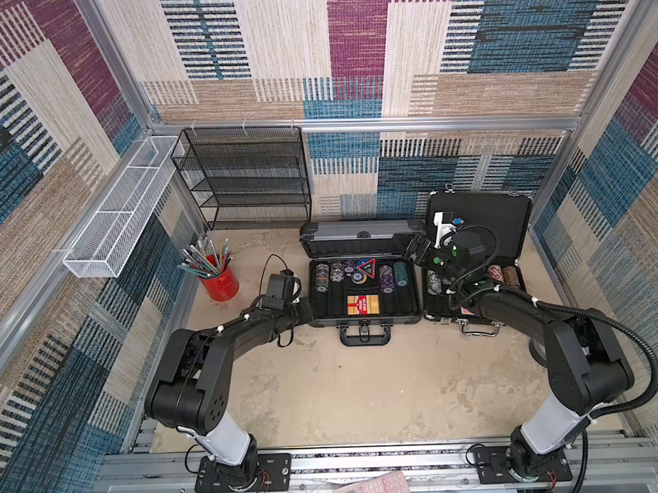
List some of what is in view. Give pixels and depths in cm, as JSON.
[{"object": "black mesh shelf rack", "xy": [240, 178], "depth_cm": 112.1}, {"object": "brown poker chip stack", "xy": [512, 283], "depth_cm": 101.3}, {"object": "red metal pencil bucket", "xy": [224, 286], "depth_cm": 97.9}]
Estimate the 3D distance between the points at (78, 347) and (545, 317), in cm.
88.8
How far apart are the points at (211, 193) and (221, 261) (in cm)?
28.7
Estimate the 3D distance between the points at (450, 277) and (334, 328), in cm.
35.4
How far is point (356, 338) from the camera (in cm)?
92.9
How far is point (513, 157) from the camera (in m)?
1.079
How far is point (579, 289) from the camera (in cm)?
100.8
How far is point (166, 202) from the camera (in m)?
1.053
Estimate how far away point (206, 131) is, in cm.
93.9
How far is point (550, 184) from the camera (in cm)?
111.4
